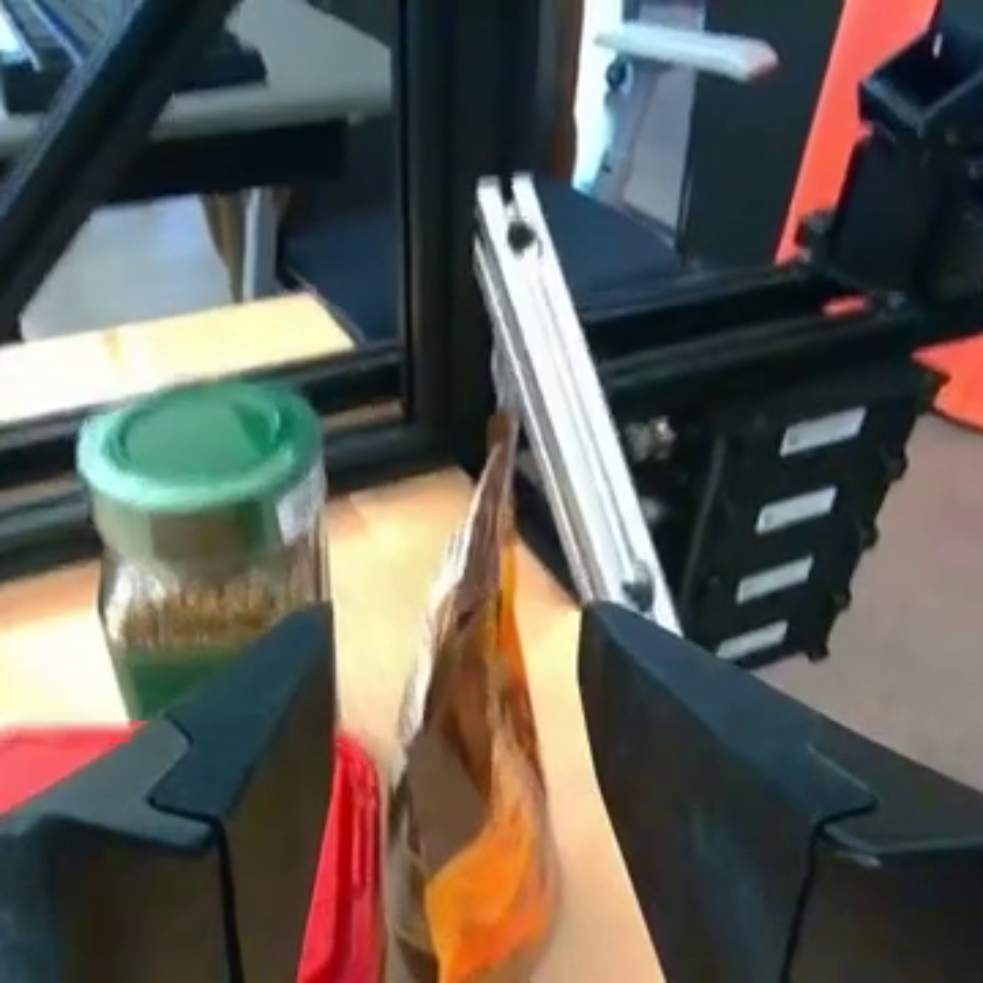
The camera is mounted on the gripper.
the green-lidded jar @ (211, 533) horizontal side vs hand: left
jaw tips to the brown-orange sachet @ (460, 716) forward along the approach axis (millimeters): 17
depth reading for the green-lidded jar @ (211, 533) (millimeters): 153
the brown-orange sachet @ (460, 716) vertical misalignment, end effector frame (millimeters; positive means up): -20
